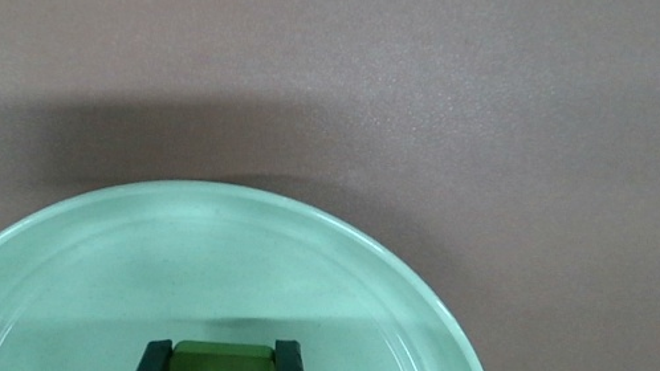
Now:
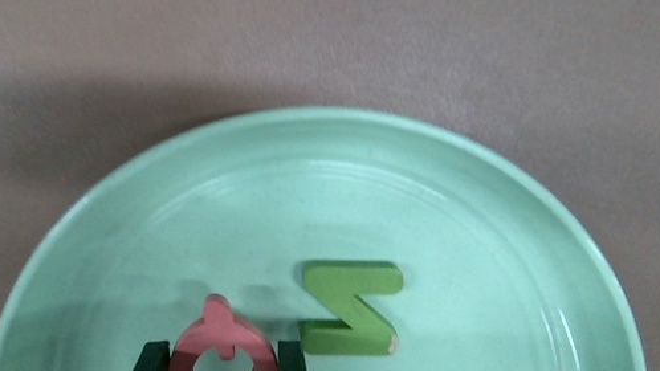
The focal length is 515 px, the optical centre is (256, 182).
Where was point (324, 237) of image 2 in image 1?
[184, 328]
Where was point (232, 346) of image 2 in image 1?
out of view
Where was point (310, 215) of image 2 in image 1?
[168, 308]
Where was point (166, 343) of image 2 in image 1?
on the gripper
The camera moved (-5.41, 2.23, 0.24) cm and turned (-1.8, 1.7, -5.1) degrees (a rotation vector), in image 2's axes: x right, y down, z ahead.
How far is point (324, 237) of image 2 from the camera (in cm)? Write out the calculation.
Match in image 1: (184, 328)
Lens distortion: small
Without the rotation = (184, 328) rotated by (1.8, -1.7, 5.1) degrees = (157, 304)
Shift in x = 157 - 324 = -167 px
Pixels from centre = 157 - 256 = -99 px
Depth = (focal length * move right - pixels from centre * move ahead) / shift = (515 * (-5.41) - (-99) * 0.24) / (-167) = (-2786.15 - (-23.76)) / (-167) = -2762.39 / (-167) = 16.5 cm
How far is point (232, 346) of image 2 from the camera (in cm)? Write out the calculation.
Match in image 1: out of view, so can't triangulate
Depth ~ 14.8 cm
